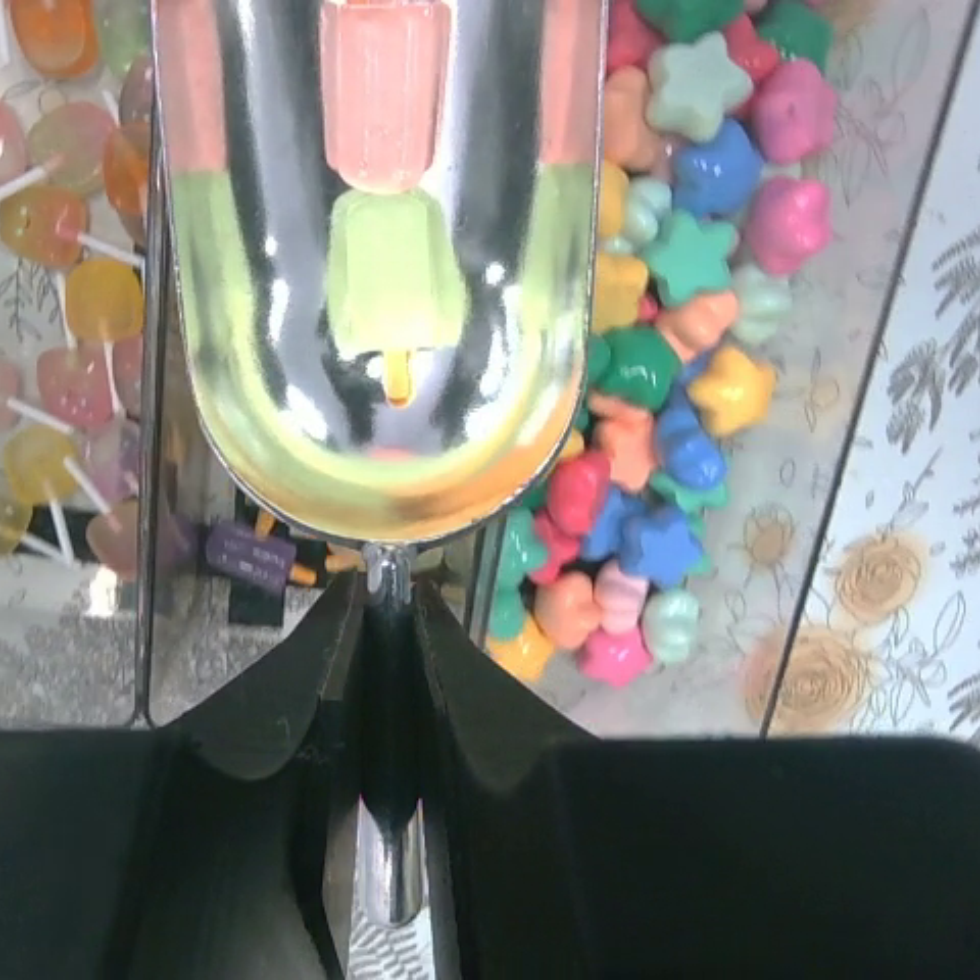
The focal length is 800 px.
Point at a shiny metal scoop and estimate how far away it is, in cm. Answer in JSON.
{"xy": [378, 162], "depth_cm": 10.3}
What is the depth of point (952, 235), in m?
0.23
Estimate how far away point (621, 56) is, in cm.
19.3
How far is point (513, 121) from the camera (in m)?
0.10
